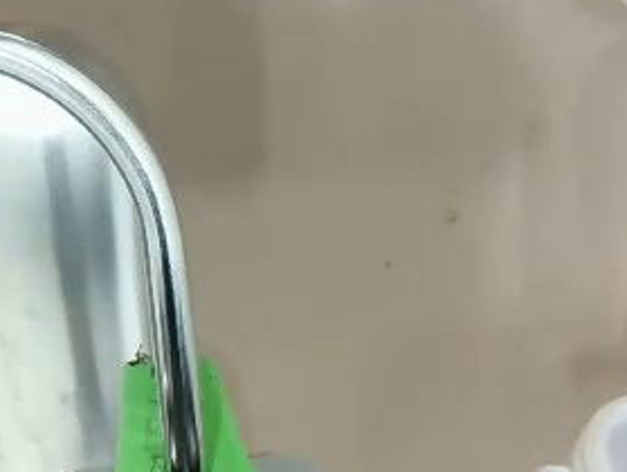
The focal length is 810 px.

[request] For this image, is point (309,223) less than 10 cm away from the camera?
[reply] No
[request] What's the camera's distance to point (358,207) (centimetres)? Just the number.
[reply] 29
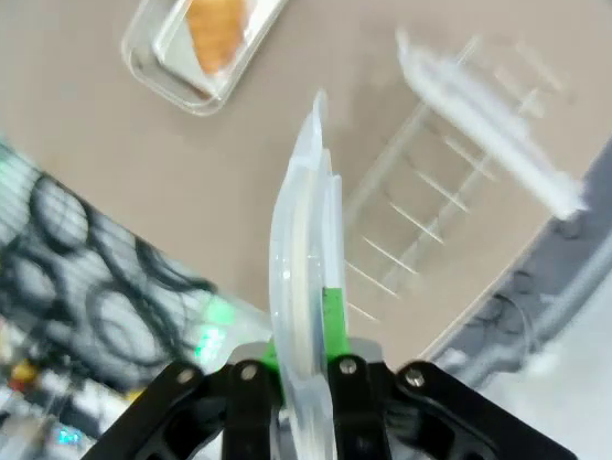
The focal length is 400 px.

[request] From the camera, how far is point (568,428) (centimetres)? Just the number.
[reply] 109
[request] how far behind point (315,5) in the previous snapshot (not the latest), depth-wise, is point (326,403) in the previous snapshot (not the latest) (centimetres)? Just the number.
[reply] 4
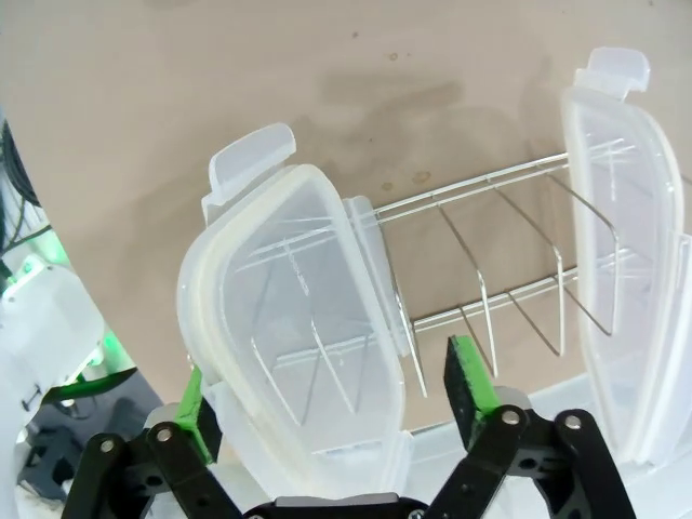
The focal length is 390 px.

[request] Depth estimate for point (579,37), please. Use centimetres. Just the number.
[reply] 19
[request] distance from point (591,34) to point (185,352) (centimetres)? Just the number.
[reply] 39
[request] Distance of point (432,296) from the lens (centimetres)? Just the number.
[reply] 28
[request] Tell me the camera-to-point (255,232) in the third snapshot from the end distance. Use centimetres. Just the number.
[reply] 29
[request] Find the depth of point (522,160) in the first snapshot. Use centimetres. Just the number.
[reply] 28
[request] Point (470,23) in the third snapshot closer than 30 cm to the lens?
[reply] Yes
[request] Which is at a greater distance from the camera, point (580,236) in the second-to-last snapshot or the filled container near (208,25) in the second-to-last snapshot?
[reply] point (580,236) in the second-to-last snapshot
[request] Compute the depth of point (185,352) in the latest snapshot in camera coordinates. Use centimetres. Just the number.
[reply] 31
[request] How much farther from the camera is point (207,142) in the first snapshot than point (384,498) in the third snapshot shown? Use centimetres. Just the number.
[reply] 20
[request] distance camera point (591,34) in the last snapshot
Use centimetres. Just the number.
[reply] 19
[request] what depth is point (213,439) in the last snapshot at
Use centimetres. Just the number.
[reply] 11
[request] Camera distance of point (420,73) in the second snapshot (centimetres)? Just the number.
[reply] 27
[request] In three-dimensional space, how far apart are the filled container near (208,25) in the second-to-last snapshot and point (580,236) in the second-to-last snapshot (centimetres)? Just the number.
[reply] 153
